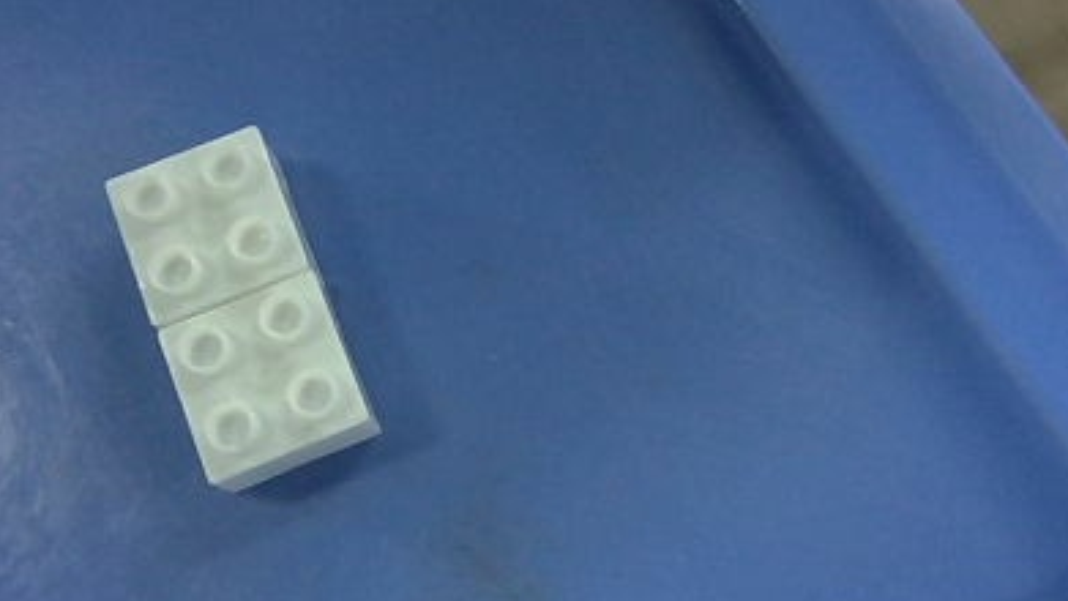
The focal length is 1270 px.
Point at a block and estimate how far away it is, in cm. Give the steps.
Pixel: (260, 367)
Edges: (233, 302), (297, 462)
Span in the image = sqrt((297 - 233)^2 + (462 - 302)^2) = 172 px
True span ≈ 3.3 cm
Depth = focal length * true span / span in the image = 1270 * 3.3 / 172 = 24.4 cm
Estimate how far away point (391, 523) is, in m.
0.25
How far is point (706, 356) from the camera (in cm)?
25.9
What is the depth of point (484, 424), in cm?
25.6
